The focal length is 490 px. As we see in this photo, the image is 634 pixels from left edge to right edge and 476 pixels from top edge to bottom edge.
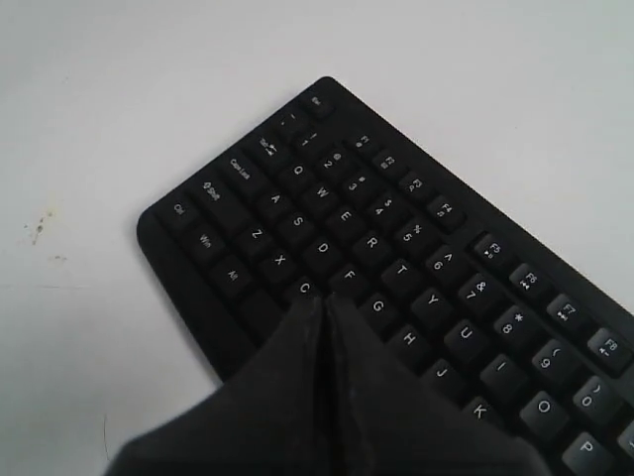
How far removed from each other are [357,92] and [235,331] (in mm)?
162

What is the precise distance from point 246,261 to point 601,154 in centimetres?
19.5

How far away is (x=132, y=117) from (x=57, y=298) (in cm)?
11.8

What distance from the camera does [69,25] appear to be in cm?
35.3

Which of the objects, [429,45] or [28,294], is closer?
[28,294]

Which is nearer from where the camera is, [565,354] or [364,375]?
[364,375]

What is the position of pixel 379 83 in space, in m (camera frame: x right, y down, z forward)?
(0.039, -0.082, 0.300)

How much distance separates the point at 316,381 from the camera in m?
0.086

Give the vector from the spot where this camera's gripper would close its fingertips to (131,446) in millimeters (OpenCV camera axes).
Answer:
(-22, -9, -67)

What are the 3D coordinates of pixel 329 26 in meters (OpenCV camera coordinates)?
(0.009, -0.128, 0.328)

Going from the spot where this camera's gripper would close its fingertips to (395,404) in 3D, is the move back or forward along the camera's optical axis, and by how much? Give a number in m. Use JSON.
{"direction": "back", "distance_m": 0.052}

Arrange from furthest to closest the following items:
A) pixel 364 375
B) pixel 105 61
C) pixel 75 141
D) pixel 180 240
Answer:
1. pixel 105 61
2. pixel 75 141
3. pixel 180 240
4. pixel 364 375

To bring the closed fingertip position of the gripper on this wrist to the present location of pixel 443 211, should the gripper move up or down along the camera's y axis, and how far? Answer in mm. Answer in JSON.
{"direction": "up", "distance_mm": 37}

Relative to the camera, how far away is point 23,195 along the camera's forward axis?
28.5 centimetres

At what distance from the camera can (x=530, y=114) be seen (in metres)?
0.279

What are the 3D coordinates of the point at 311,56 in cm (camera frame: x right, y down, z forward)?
(-0.3, -10.4, 31.6)

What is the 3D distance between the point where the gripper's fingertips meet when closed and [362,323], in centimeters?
2.6

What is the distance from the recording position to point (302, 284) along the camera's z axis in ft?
0.730

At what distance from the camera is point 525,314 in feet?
0.664

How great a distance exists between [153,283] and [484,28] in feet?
0.831

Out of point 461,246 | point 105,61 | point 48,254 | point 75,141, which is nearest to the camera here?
point 461,246

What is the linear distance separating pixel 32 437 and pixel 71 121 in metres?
0.183

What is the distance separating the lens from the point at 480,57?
0.302 m

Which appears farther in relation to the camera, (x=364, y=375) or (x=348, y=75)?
(x=348, y=75)

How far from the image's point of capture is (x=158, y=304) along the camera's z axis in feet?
0.804

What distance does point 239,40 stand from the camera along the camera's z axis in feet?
1.082

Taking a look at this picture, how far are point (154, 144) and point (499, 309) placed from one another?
0.212 metres
